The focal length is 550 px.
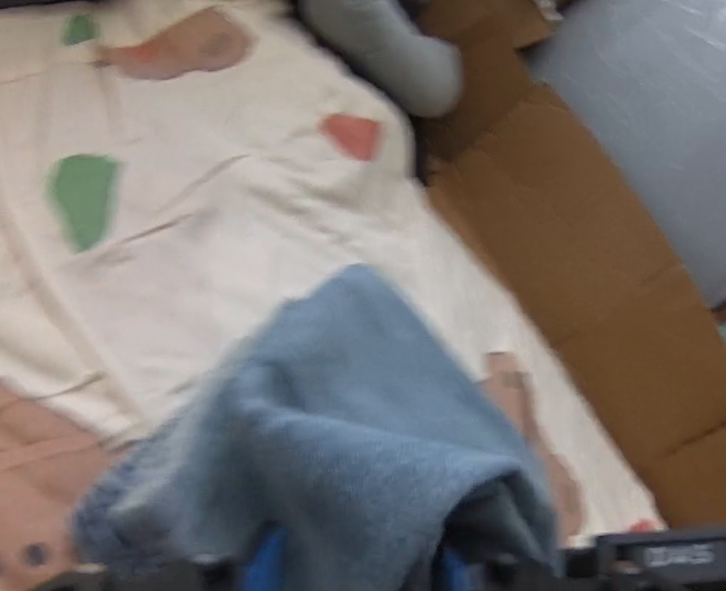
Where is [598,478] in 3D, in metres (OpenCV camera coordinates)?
(0.290, 0.211, 0.593)

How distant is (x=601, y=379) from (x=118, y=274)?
0.64m

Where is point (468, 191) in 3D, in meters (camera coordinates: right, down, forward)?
(0.150, -0.153, 0.774)

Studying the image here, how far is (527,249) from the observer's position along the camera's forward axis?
0.74 m

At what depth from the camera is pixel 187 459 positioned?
193 mm

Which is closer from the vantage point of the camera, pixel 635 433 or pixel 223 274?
pixel 223 274

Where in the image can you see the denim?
(354, 447)

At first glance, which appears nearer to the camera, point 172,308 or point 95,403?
point 95,403

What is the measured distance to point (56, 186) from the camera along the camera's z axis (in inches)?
12.05

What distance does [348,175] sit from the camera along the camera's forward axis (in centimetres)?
52.2

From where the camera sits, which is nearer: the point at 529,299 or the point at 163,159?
the point at 163,159

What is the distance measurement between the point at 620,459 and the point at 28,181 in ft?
2.44

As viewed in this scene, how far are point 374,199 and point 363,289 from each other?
22.6 cm

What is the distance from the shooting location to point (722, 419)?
0.61 metres

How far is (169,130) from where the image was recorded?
0.40 meters

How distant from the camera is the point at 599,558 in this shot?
6.63 inches

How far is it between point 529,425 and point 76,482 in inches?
17.56

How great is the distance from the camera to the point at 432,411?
323 millimetres
